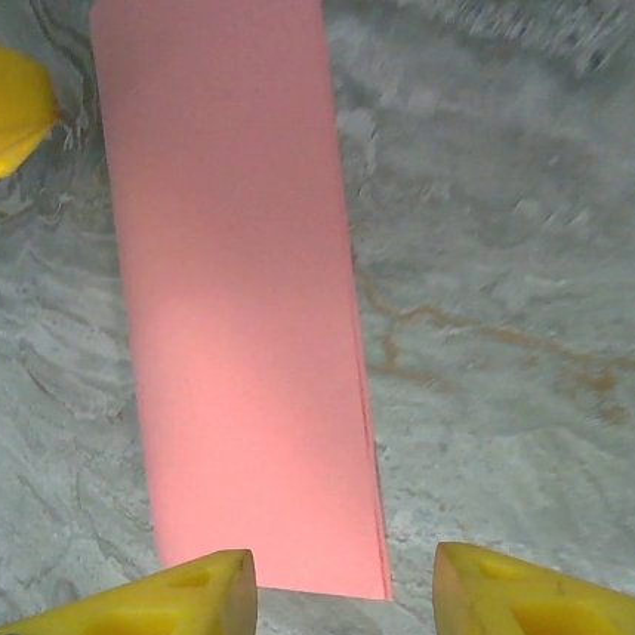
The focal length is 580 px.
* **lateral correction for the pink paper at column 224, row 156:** left
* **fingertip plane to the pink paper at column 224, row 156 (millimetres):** 117
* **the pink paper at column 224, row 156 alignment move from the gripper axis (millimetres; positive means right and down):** (-36, -52)
